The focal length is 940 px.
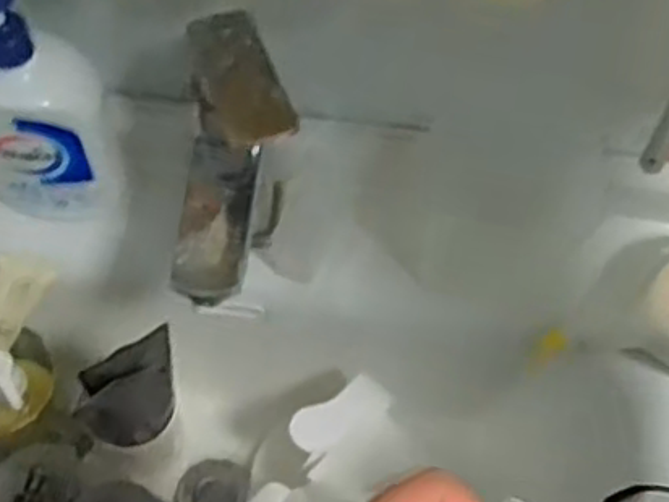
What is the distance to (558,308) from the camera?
0.666 metres

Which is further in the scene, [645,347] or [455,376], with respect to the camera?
[455,376]

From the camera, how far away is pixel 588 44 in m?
0.596

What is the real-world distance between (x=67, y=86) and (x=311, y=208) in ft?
0.604

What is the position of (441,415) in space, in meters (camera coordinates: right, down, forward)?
(0.078, 0.119, 0.676)

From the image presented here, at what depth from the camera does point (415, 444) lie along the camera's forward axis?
0.676m

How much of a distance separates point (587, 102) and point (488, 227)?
4.07 inches

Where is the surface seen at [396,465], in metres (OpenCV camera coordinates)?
(0.044, 0.155, 0.669)

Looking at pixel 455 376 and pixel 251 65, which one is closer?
pixel 251 65

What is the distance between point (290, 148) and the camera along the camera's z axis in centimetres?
67.0

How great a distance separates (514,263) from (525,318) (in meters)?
0.043

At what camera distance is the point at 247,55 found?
52.6cm

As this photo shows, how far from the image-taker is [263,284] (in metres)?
0.667

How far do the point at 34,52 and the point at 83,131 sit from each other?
0.058 meters

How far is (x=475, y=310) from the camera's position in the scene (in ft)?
2.180

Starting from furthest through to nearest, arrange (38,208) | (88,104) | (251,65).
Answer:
(38,208)
(88,104)
(251,65)

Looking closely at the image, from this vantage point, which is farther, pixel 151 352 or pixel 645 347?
pixel 645 347

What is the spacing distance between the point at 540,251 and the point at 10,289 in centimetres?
35.9

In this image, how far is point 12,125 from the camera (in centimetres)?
57.9

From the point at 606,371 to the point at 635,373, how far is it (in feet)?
0.063

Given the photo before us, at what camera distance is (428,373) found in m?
0.668

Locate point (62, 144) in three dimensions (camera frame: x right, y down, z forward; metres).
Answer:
(-0.169, -0.065, 0.598)

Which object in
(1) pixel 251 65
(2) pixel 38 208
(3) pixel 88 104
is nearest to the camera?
(1) pixel 251 65
